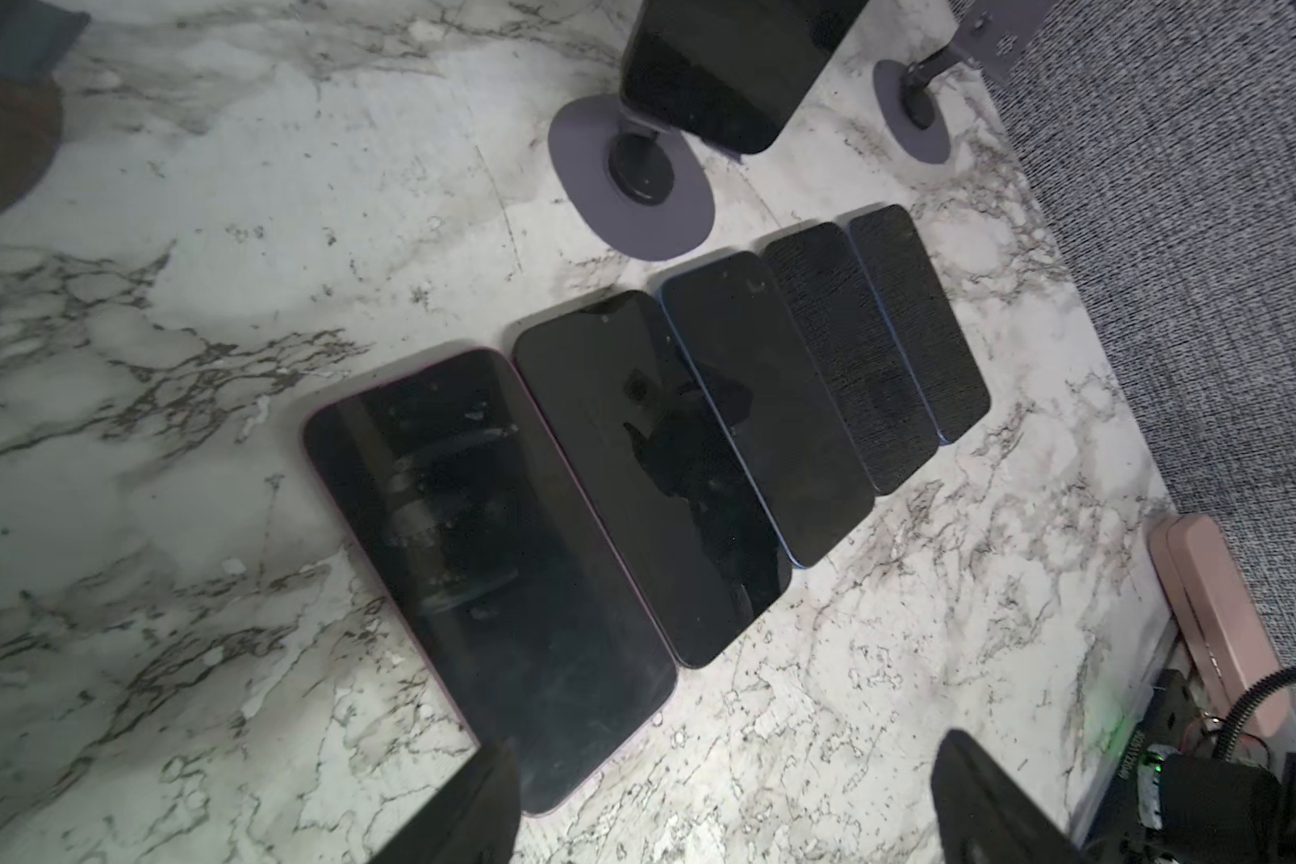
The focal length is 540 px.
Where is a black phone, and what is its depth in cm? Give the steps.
Position in the image: (602, 363)
Edge pixels: (575, 311), (745, 627)
Apparent span = √((745 − 575)² + (627 − 311)²) = 359 px
True span ≈ 14.6 cm
Distance = focal length × true span / apparent span = 540 × 14.6 / 359 = 22.0 cm
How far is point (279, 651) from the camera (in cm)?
16.1
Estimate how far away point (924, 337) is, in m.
0.347
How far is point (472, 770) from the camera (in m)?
0.078
